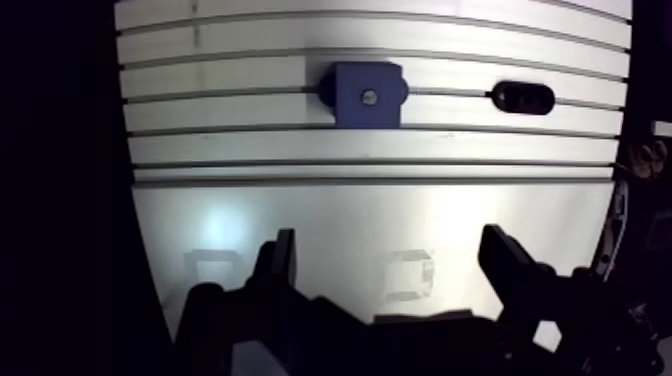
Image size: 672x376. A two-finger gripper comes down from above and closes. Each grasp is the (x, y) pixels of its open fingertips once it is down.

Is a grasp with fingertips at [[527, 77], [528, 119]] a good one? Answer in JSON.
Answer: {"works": true}

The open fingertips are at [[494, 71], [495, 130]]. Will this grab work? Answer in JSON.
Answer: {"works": false, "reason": "slips"}

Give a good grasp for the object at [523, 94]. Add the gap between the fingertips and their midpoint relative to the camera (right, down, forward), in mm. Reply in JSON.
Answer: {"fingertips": [[522, 120], [523, 77]], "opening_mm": 62, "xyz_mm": [286, -132, 480]}

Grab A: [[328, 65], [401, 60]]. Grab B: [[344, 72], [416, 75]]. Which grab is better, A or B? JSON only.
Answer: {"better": "A", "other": "finger_hits_object"}

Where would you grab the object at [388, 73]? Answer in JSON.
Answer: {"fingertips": [[328, 69], [401, 61]]}

